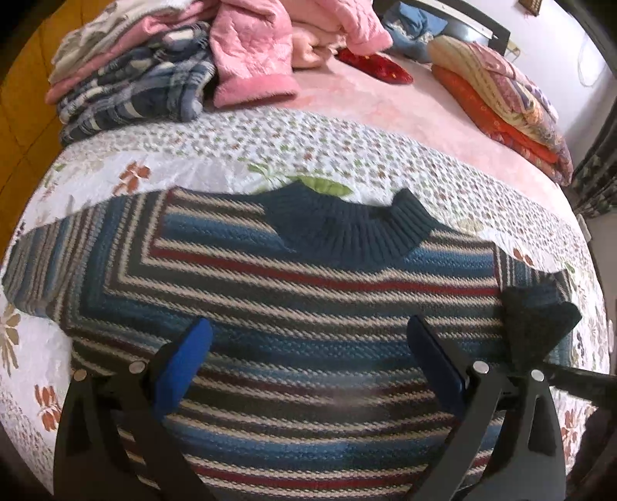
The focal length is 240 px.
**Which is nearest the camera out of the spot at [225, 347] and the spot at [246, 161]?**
the spot at [225, 347]

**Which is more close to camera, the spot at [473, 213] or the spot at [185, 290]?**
the spot at [185, 290]

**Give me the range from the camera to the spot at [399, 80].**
about 0.527 meters

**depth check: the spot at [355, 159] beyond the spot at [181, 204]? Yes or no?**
yes

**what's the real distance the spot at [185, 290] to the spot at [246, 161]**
about 0.176 meters

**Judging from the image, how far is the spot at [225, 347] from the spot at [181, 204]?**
about 0.157 meters

